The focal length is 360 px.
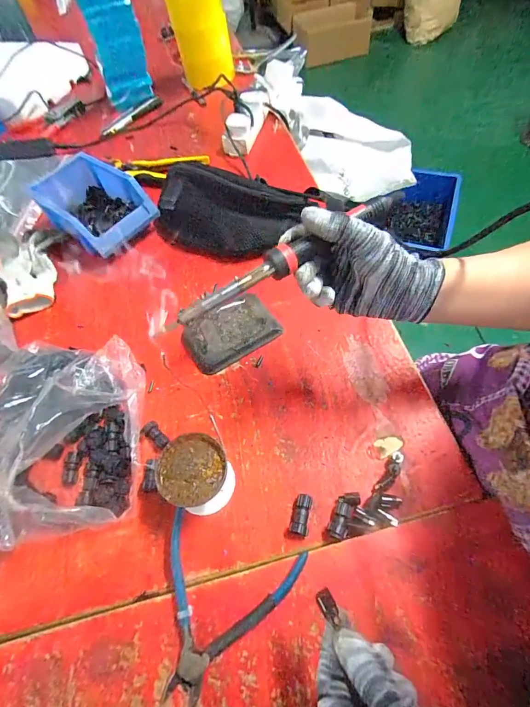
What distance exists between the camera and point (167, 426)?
1.426 ft

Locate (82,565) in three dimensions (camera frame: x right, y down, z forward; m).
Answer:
(-0.185, 0.216, 0.369)

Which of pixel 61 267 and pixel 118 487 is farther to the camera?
pixel 61 267

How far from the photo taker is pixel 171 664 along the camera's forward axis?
1.024 ft

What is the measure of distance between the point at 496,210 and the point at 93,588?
224.5 cm

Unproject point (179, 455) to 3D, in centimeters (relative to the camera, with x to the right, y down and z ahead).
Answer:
(-8.2, 9.9, 34.9)

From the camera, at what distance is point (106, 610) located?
1.129ft

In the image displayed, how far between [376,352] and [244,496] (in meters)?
0.237

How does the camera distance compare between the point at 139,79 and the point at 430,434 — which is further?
the point at 139,79

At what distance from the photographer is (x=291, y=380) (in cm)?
44.9

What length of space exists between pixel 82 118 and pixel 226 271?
24.52 inches

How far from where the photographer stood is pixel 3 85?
0.881m

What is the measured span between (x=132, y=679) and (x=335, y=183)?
1257mm

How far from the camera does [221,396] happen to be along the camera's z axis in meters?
0.449

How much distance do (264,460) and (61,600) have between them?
23.8 cm

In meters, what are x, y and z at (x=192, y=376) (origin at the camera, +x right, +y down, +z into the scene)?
(-0.093, 0.029, 0.468)

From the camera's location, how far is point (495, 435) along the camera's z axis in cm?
37.1

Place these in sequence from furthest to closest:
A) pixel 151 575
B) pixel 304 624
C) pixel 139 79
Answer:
pixel 139 79, pixel 151 575, pixel 304 624

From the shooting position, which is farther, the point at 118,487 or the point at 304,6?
the point at 304,6

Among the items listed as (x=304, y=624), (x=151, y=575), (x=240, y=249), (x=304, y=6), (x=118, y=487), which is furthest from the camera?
(x=304, y=6)

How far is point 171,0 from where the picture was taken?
72.0cm

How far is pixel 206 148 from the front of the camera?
2.363 feet

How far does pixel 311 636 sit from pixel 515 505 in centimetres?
21.8
